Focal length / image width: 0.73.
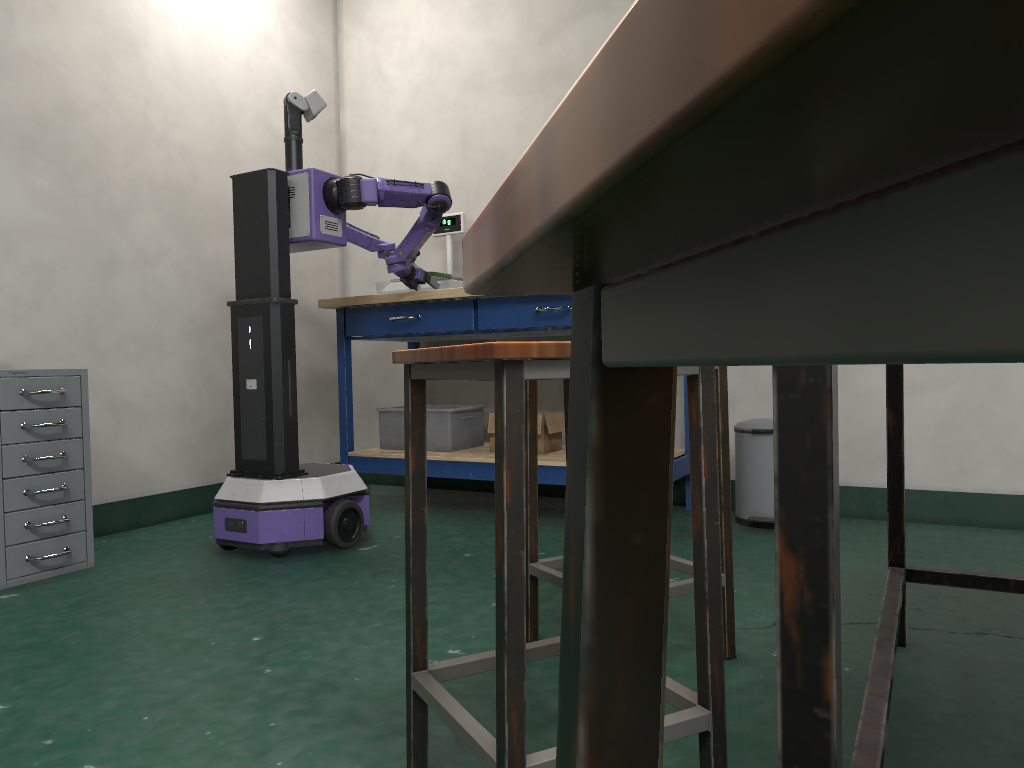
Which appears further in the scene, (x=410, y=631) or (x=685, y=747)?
(x=685, y=747)

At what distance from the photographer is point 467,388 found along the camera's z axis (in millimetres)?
3638

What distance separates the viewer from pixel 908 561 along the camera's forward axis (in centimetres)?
221.2

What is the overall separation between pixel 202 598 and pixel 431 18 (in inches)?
114.53

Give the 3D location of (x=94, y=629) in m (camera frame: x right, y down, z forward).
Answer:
(-0.982, 0.577, 1.777)

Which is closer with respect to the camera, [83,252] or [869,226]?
[869,226]

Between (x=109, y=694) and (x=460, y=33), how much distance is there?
3.17m

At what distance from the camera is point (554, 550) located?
2438mm

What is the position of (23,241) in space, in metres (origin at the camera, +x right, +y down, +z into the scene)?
(-1.665, -0.486, 2.577)

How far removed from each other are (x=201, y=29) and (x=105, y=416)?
1687 millimetres

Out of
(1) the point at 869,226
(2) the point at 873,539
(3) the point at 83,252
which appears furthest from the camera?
(3) the point at 83,252

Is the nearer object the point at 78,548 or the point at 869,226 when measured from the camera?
the point at 869,226

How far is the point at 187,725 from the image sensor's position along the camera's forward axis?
1282 mm

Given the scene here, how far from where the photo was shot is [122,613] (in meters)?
1.89

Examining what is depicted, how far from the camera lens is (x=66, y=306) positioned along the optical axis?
2703mm

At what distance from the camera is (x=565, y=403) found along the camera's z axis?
118.1 centimetres

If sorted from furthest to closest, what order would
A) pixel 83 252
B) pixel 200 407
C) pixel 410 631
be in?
1. pixel 200 407
2. pixel 83 252
3. pixel 410 631

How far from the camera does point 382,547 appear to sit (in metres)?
2.53

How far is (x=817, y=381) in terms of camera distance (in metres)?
0.42

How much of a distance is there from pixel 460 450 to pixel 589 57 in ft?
5.87

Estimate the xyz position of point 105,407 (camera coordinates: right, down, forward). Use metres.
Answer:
(-1.520, 0.088, 2.828)

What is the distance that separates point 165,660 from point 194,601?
41.8cm

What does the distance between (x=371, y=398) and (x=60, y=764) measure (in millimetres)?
2809
